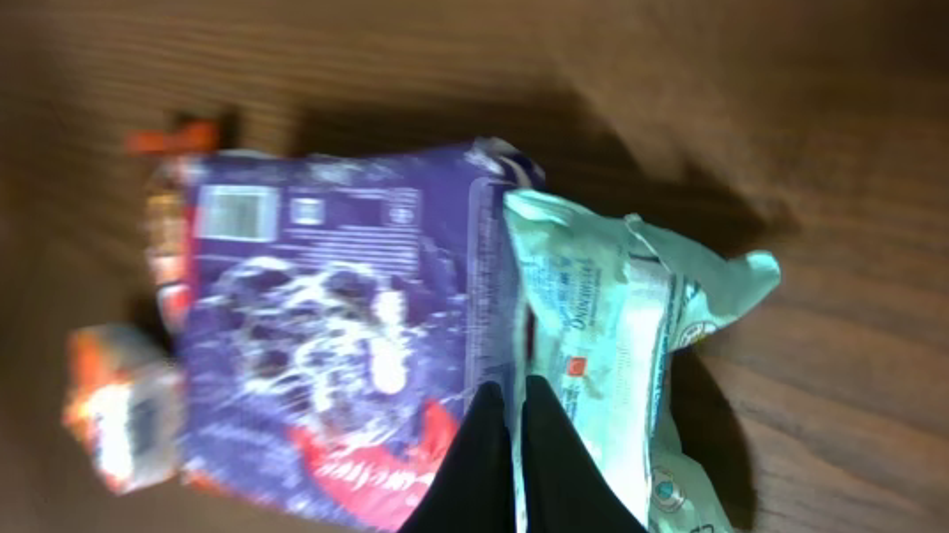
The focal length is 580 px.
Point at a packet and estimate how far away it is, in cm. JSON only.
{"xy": [123, 415], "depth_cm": 24.2}
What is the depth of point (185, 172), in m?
0.212
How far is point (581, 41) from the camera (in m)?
0.208
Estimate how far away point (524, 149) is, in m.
0.216
